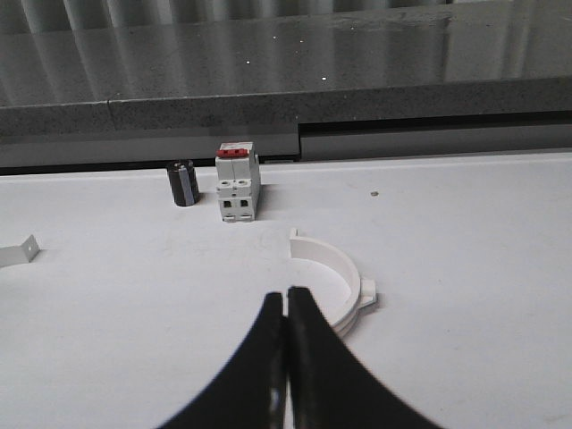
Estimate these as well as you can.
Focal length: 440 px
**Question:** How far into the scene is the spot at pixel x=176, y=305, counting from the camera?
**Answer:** The camera is 36.7 cm from the spot at pixel x=176, y=305.

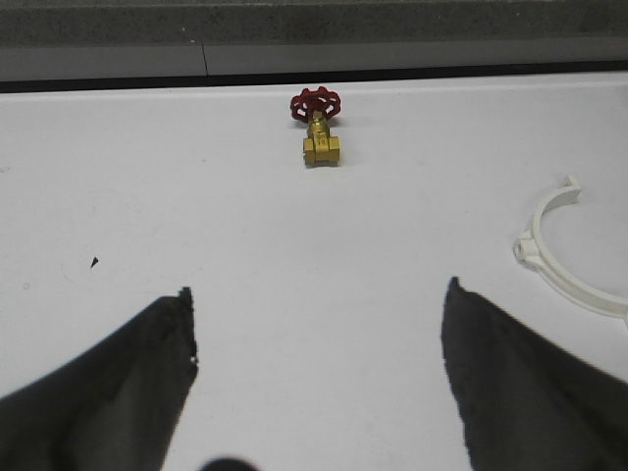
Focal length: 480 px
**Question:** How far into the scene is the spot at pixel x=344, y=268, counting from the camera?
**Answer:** The camera is 39.6 cm from the spot at pixel x=344, y=268.

